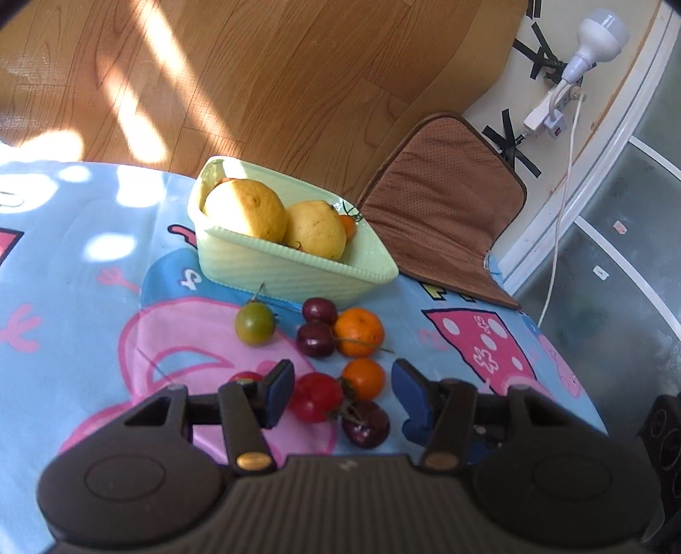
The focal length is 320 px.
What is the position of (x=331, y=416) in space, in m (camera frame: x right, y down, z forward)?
(-0.010, 0.075, 0.183)

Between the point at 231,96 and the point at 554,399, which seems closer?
the point at 231,96

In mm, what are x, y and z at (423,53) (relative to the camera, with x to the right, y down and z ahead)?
(98, -310, 316)

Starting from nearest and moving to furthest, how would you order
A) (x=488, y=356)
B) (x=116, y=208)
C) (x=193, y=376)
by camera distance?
1. (x=193, y=376)
2. (x=116, y=208)
3. (x=488, y=356)

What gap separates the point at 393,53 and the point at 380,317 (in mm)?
324

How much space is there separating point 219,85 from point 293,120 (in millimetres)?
109

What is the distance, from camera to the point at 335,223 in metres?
0.273

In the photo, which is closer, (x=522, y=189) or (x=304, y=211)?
(x=304, y=211)

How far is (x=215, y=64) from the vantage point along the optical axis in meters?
0.268

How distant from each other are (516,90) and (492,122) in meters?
0.082

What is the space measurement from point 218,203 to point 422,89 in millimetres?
330

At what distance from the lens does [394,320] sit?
313mm

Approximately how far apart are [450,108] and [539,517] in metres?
0.499

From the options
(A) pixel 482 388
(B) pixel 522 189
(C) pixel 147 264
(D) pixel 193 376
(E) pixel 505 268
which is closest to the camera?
(D) pixel 193 376

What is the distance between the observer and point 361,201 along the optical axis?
481 millimetres

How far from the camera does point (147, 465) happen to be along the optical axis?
5.0 cm

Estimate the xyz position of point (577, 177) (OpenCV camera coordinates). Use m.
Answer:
(0.570, -0.284, 0.595)

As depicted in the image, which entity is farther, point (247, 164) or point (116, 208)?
point (247, 164)

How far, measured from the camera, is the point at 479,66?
1.121ft

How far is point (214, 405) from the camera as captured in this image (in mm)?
90

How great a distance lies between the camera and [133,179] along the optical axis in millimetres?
258

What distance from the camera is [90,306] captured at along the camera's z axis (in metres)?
0.145

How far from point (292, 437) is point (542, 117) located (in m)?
0.613
